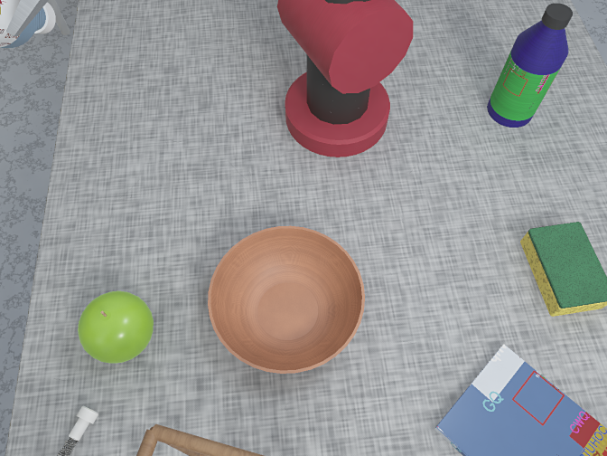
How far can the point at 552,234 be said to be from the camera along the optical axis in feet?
1.975

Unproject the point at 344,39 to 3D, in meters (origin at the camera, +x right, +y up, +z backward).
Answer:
(0.042, 0.191, -0.523)

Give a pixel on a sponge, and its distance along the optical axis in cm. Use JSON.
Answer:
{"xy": [566, 269], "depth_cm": 58.1}

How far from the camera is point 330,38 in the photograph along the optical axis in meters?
0.534

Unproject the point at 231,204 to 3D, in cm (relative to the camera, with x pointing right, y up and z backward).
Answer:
(-9.2, 3.1, -66.2)

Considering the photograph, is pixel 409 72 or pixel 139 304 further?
pixel 409 72

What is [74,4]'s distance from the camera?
1842 millimetres

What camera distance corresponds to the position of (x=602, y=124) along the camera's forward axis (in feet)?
2.374

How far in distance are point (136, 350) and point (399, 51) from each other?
0.433 m

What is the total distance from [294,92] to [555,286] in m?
0.406

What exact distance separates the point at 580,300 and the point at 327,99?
0.372 meters

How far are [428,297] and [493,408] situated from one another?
0.444 ft

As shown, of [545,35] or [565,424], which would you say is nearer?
[565,424]

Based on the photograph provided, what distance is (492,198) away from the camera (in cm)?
66.4

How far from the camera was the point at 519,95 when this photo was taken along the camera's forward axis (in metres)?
0.670

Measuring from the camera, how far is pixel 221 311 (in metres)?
0.556

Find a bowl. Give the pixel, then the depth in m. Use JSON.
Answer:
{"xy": [286, 299], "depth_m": 0.594}

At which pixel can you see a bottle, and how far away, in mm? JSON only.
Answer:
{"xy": [530, 68], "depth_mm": 631}

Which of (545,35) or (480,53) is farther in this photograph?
(480,53)

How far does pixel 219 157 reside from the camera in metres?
0.697
